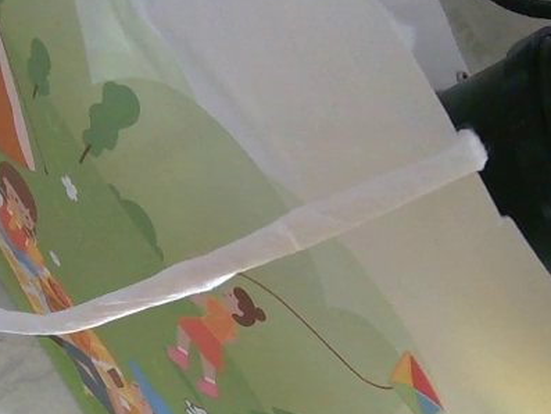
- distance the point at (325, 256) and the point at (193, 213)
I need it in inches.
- approx. 1.4 inches
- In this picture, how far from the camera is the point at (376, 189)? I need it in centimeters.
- approx. 9.3 centimeters
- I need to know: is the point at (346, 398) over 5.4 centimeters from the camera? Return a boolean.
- true
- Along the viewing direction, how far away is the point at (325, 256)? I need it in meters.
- approx. 0.112 meters
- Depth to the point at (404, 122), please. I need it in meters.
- approx. 0.092 meters
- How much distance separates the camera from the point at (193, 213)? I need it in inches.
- approx. 5.1 inches
